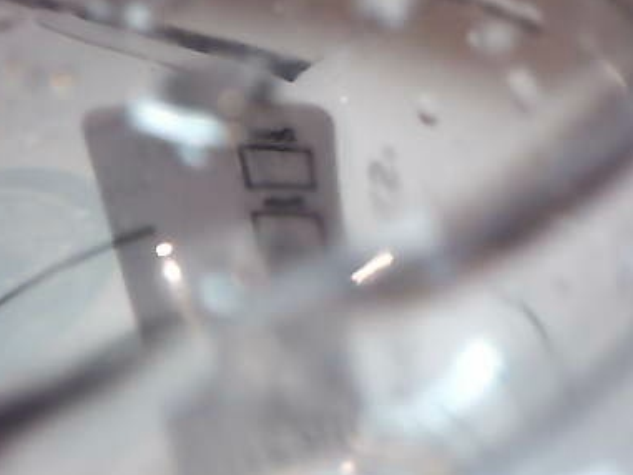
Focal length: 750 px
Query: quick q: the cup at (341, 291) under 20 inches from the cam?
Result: yes
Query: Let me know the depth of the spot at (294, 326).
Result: about 8.5 inches
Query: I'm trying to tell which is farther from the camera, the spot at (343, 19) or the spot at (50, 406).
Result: the spot at (343, 19)
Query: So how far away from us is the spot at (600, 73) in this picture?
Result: about 11.7 inches
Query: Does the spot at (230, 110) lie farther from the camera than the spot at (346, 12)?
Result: no
